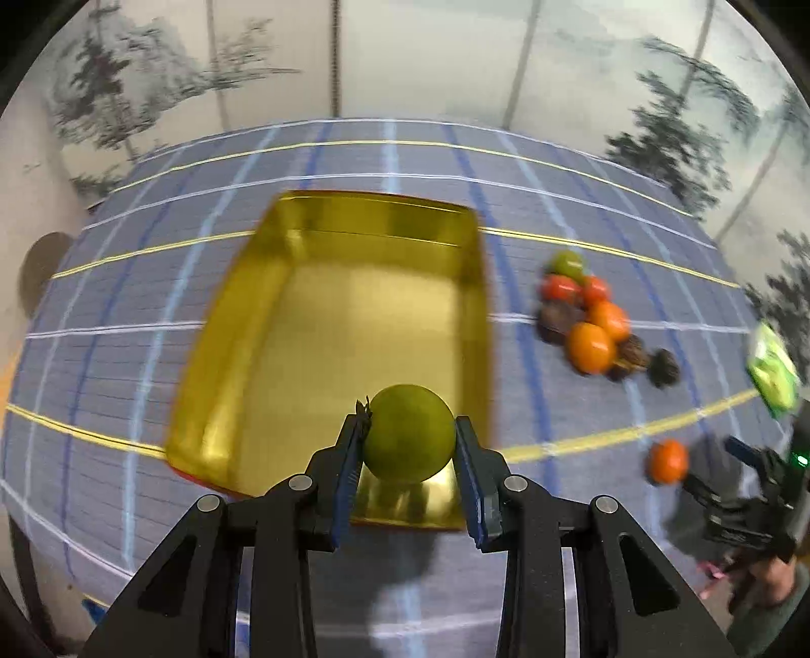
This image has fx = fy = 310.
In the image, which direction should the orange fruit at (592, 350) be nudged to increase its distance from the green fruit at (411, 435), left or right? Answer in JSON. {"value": "right"}
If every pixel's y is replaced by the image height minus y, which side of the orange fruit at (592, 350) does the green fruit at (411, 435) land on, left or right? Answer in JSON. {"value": "left"}
